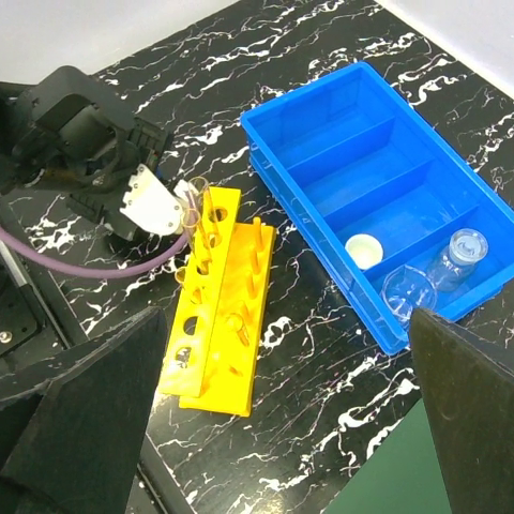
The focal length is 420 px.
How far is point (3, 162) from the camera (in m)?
0.341
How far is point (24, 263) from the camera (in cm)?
54.5
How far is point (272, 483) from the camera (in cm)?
43.1
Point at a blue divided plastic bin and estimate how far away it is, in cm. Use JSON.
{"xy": [349, 160], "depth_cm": 58.3}
